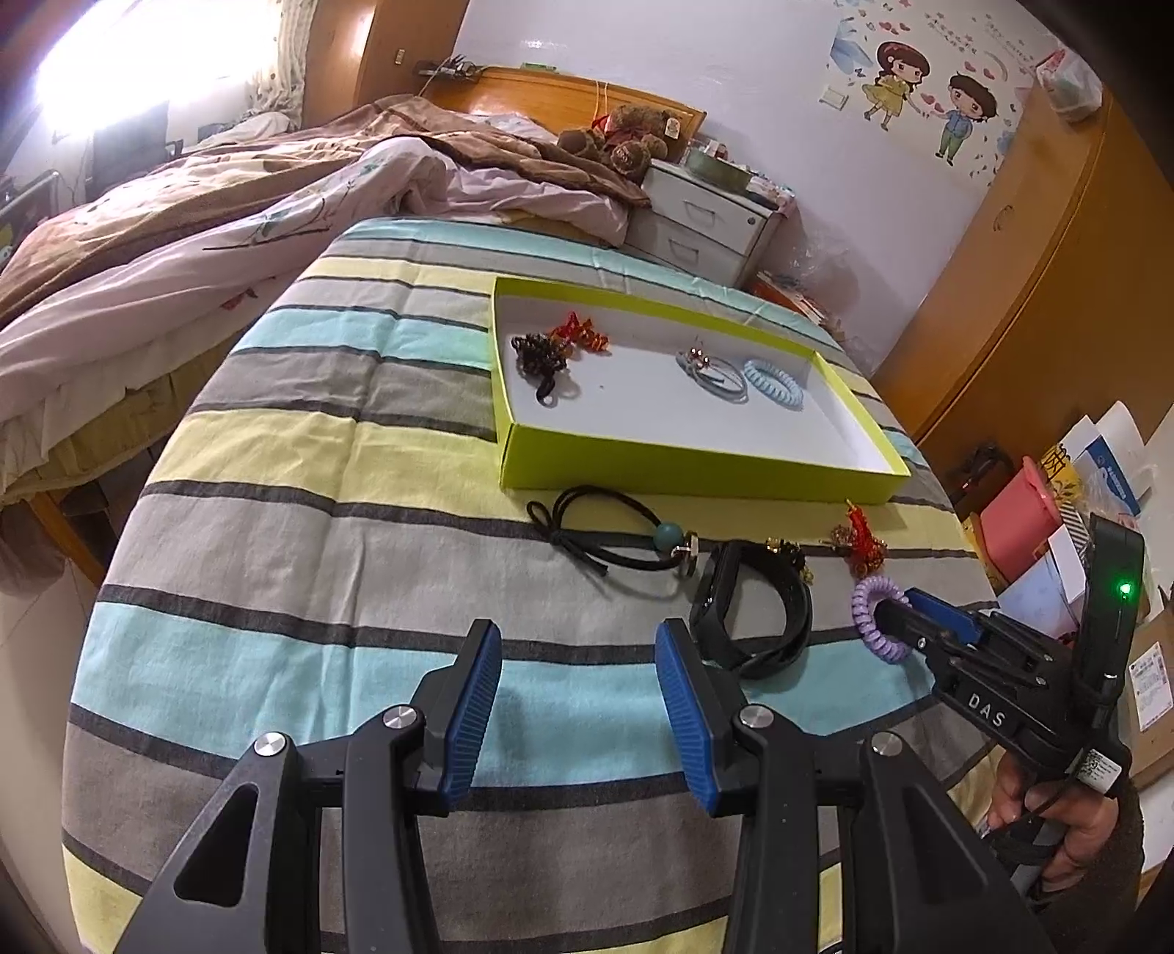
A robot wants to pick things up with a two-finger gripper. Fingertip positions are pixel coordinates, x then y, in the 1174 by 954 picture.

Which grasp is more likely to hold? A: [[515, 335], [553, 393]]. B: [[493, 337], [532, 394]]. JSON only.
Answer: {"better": "A", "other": "slips"}

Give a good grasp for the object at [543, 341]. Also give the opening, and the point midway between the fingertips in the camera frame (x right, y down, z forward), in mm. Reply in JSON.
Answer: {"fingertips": [[512, 329], [550, 402]], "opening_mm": 71, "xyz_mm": [-29, -83, 238]}

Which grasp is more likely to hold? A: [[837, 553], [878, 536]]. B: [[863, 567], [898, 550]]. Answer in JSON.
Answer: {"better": "A", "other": "finger_hits_object"}

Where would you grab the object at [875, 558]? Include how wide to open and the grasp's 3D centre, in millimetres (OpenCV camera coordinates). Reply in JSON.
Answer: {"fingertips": [[818, 547], [896, 552]], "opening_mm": 82, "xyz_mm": [165, 22, 229]}

